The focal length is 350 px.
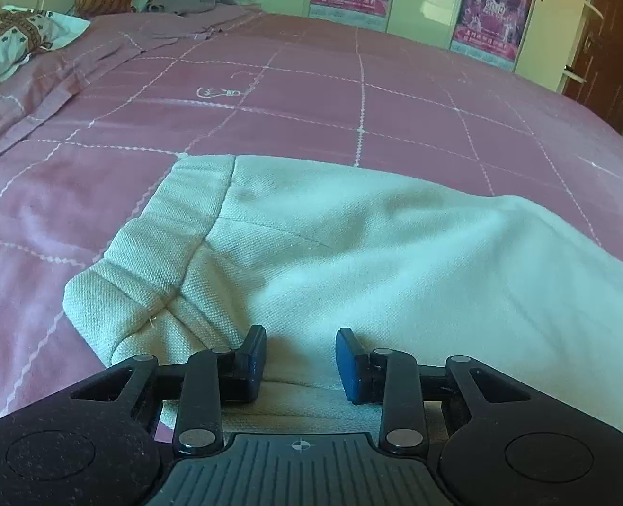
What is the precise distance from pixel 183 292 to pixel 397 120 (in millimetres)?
373

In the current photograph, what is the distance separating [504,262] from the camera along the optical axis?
8.85 inches

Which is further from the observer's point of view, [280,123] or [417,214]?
[280,123]

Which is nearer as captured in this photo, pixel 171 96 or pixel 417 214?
pixel 417 214

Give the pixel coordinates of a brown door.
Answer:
[618, 33]

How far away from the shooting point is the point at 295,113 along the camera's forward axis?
0.394 meters

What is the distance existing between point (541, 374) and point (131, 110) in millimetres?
458

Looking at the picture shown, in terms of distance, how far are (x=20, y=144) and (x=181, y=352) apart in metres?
0.346

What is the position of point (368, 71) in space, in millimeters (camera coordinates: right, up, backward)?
(100, 315, -561)

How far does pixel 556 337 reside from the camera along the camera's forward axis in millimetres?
185

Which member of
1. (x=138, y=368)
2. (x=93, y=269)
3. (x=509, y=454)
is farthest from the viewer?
(x=93, y=269)

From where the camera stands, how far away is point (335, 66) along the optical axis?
0.559 m

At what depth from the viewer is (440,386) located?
91mm

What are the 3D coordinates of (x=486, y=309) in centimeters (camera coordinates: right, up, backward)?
(10.4, -3.3, -19.3)

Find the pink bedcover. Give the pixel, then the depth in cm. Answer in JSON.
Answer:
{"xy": [301, 113], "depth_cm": 39.6}

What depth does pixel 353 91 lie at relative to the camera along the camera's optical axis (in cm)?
47.6

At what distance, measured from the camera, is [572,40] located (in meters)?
1.385

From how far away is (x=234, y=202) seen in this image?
19.8 cm

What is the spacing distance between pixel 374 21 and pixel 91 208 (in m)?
1.815
